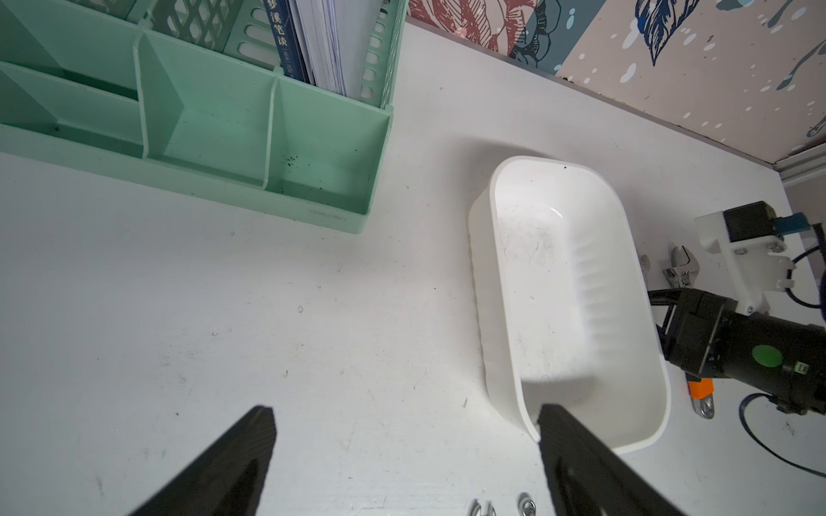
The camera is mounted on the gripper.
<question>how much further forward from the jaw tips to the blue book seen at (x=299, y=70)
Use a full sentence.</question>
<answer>Measured along the approach axis, the fingertips are short of the blue book seen at (x=299, y=70) by 17.8 centimeters.</answer>
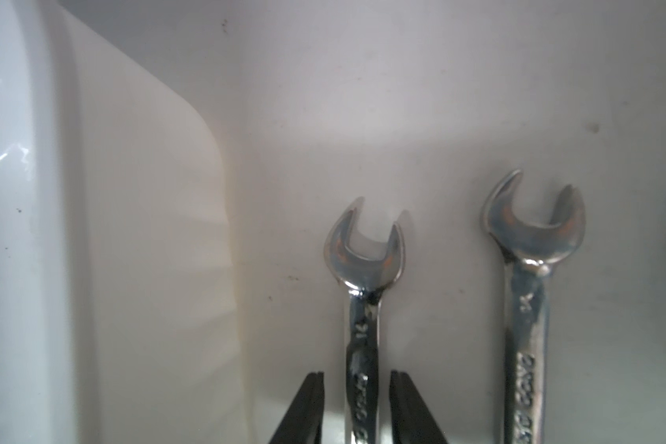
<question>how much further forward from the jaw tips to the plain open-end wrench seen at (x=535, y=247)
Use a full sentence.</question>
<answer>Measured along the approach axis, the fingertips are short of the plain open-end wrench seen at (x=535, y=247) by 1.3 centimeters.</answer>
